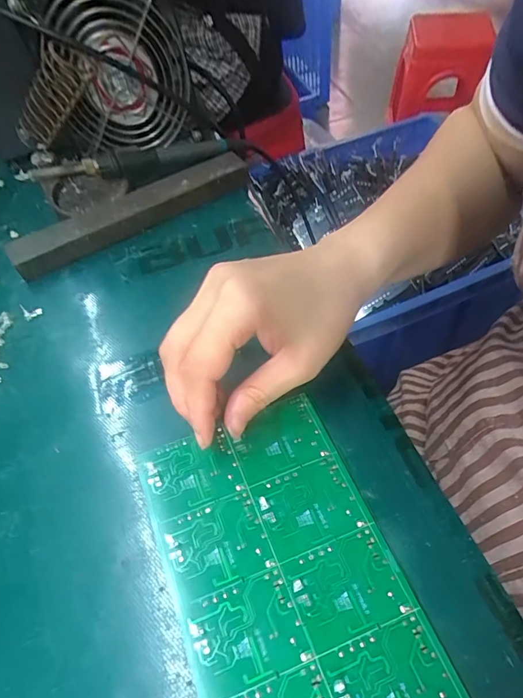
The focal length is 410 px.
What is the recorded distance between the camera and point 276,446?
0.23m

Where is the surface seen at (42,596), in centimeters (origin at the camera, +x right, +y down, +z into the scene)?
(-11.4, 13.0, 20.0)

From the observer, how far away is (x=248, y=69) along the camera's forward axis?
0.96 metres

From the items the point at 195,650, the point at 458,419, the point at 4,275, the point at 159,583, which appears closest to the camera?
the point at 195,650

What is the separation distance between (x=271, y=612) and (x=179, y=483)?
8.8cm

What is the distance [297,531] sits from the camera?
0.20 metres

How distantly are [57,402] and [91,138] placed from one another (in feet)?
0.86

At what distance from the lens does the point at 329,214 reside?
2.741 feet

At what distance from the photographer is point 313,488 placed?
0.702 ft

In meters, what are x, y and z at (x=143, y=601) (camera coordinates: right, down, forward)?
(-0.061, 0.131, 0.193)

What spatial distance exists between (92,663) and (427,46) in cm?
168.0

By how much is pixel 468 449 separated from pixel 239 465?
16.8cm

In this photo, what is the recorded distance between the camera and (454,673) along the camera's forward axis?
144mm

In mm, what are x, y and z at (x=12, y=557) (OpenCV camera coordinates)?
(-135, 116, 216)

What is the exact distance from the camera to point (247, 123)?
102.1 centimetres

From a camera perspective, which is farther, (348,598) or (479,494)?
(479,494)

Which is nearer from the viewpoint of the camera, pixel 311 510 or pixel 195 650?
pixel 195 650

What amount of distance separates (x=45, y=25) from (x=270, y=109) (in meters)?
0.74

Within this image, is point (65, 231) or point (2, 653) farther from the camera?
point (65, 231)

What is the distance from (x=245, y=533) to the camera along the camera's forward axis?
201 mm

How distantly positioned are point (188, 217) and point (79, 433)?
213mm

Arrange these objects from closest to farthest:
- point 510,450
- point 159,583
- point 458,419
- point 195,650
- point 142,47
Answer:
point 195,650 → point 159,583 → point 510,450 → point 458,419 → point 142,47

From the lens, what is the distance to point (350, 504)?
0.20m
